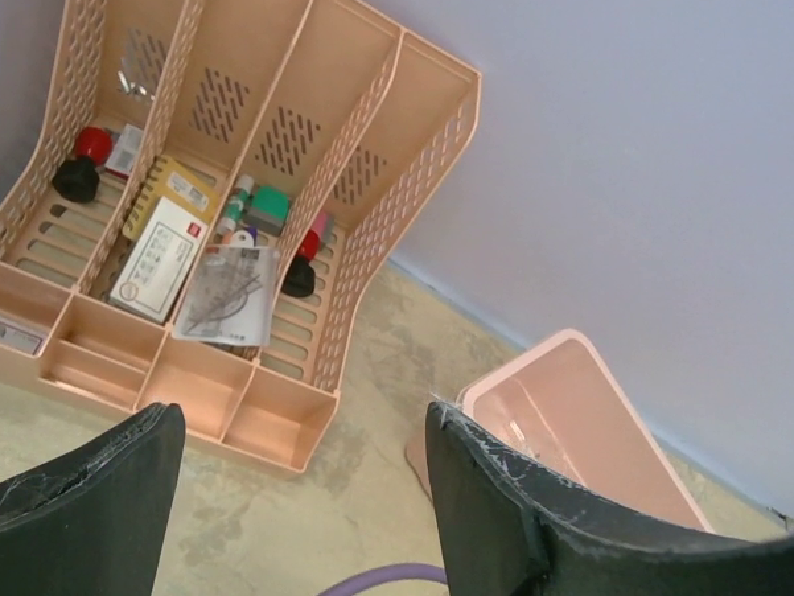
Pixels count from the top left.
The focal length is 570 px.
what's the forward distance to the organizer seen at (341,142) from the fingertips along the gripper's axis
39.5 cm in the pointing direction.

How far do the fingertips need to slide left or right to match up with the organizer seen at (341,142)?
1.7 cm to the right to line up with the organizer seen at (341,142).

